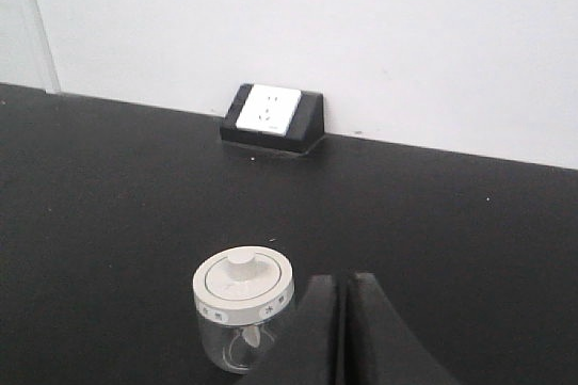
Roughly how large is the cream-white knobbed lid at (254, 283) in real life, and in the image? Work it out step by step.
Physical size ≈ 7.7 cm
Opposite edges: (195, 294), (292, 277)
Apparent size = √((292 - 195)² + (294 - 277)²) = 98 px
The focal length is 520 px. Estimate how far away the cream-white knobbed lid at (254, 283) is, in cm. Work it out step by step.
Distance = focal length · physical size / apparent size = 520 · 7.7 / 98 = 40.9 cm
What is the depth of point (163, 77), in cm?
95.1
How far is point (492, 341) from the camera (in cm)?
46.7
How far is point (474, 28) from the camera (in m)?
0.71
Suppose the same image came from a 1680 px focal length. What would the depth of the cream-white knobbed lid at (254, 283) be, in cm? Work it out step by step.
Distance = focal length · physical size / apparent size = 1680 · 7.7 / 98 = 132.0 cm
